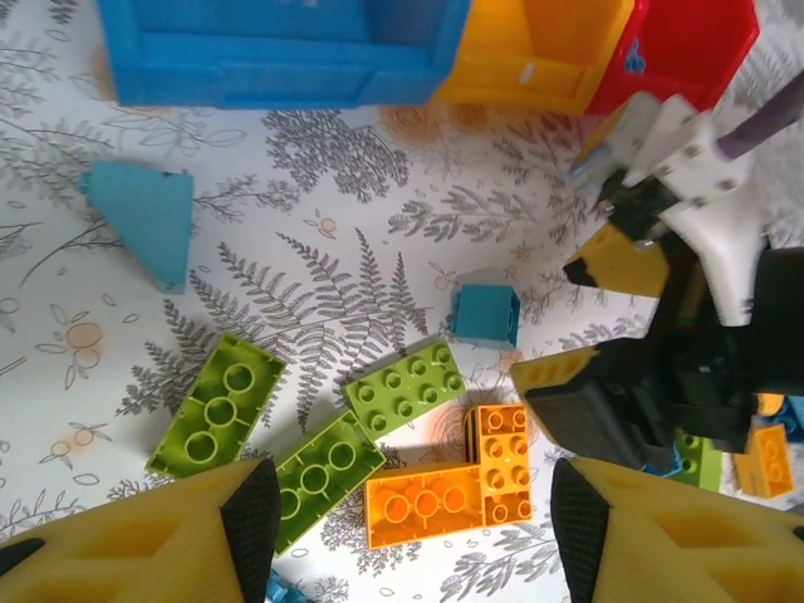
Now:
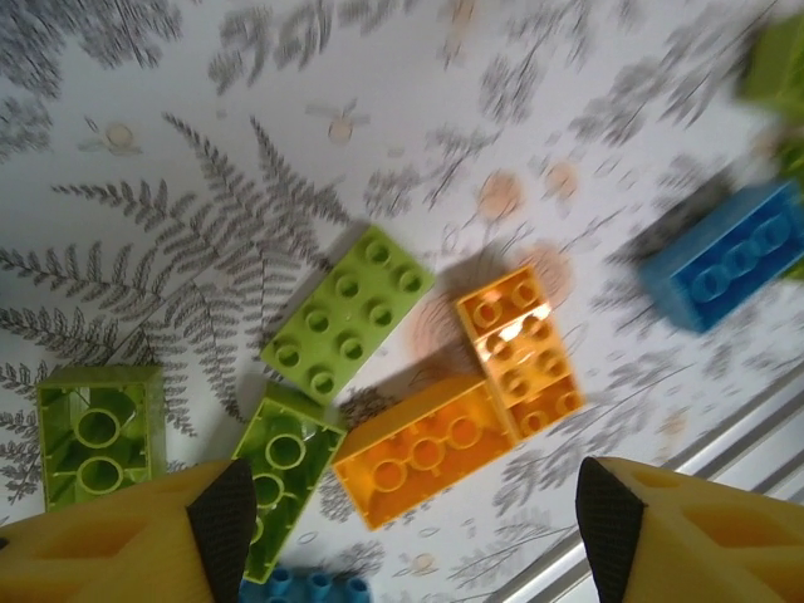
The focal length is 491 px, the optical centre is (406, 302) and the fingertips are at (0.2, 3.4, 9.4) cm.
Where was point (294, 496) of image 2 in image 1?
[327, 497]
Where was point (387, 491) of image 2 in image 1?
[391, 522]
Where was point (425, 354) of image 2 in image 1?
[436, 442]
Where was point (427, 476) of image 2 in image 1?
[420, 523]
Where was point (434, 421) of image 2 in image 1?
[439, 480]
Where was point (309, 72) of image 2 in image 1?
[438, 245]
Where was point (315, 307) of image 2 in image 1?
[395, 371]
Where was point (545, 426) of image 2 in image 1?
[504, 523]
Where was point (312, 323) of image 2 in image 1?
[389, 380]
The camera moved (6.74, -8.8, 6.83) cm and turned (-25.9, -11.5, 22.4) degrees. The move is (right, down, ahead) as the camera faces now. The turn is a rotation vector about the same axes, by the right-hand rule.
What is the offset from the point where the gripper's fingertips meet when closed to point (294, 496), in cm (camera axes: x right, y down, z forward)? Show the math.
Same point in image 1: (327, 497)
Lens distortion: small
Corrected for the turn = (327, 497) rotated by (25.9, 11.5, -22.4) degrees = (460, 265)
Parallax in y = 265 - 496 = -231 px
Pixels from centre = 265 - 302 = -37 px
Depth = (focal length · move down - pixels from centre · move ahead) / parallax = (491 · (-8.8) - (-37) · 6.83) / (-231) = (-4320.8 - (-252.71)) / (-231) = -4068.09 / (-231) = 17.6 cm
Right of the camera = (x - centre x) · depth / focal length = (294 - 406) · 17.6 / 491 = -4.0 cm
Down from the camera = (y - centre y) · depth / focal length = (496 - 302) · 17.6 / 491 = 7.0 cm
Offset = (right, down, depth) - fingertips = (-4.0, 7.0, 17.6) - (0.2, 3.4, 9.4) = (-4.2, 3.6, 8.2) cm
If I closed now, would that point be between the fingertips? no
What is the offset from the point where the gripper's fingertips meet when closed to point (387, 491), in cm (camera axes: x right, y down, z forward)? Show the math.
Same point in image 1: (391, 522)
Lens distortion: small
Corrected for the turn = (391, 522) rotated by (25.9, 11.5, -22.4) degrees = (525, 265)
Parallax in y = 265 - 491 = -226 px
Pixels from centre = 265 - 302 = -37 px
Depth = (focal length · move down - pixels from centre · move ahead) / parallax = (491 · (-8.8) - (-37) · 6.83) / (-226) = (-4320.8 - (-252.71)) / (-226) = -4068.09 / (-226) = 18.0 cm
Right of the camera = (x - centre x) · depth / focal length = (387 - 406) · 18.0 / 491 = -0.7 cm
Down from the camera = (y - centre y) · depth / focal length = (491 - 302) · 18.0 / 491 = 6.9 cm
Offset = (right, down, depth) - fingertips = (-0.7, 6.9, 18.0) - (0.2, 3.4, 9.4) = (-0.9, 3.5, 8.6) cm
If I closed now, would that point be between the fingertips? no
